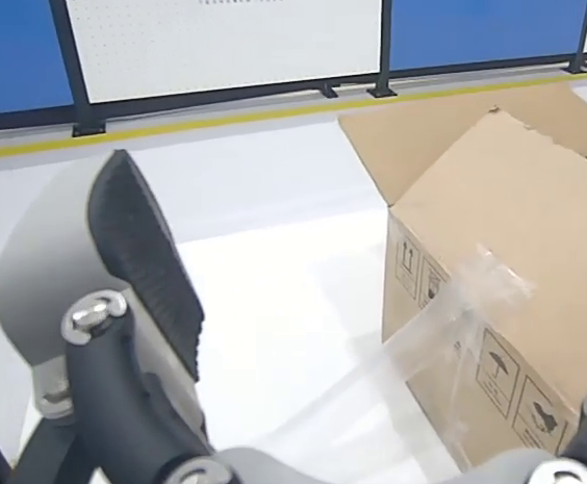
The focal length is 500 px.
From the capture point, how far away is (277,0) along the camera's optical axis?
229.2 cm

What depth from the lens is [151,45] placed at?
227.2 cm

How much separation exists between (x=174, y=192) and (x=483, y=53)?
6.504 feet

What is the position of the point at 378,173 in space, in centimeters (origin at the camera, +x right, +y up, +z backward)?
(7.3, 5.8, -42.2)

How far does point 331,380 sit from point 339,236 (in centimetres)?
21.6

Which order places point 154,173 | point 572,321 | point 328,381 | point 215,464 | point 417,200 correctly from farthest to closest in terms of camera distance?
point 154,173, point 328,381, point 417,200, point 572,321, point 215,464

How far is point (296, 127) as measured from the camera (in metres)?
2.412

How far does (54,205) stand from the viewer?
0.336ft

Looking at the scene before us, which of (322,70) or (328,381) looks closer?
(328,381)

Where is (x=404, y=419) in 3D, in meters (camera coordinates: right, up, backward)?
(0.093, -0.149, -0.430)

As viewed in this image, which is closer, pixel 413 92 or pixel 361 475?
pixel 361 475

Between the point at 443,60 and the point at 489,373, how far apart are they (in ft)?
9.071

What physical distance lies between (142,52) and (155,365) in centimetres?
244.7

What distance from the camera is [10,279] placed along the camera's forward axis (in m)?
0.097

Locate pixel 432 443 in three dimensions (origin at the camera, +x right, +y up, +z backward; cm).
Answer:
(11.2, -16.3, -41.1)

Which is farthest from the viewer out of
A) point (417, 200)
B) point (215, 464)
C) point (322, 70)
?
point (322, 70)

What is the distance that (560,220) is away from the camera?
0.298 metres

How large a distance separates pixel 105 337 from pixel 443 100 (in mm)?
481

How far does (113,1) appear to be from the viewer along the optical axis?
2.128m

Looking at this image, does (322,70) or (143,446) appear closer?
(143,446)

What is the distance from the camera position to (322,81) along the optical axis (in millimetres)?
2588

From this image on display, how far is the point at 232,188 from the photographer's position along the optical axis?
1992 millimetres

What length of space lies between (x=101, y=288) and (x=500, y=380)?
0.868 feet
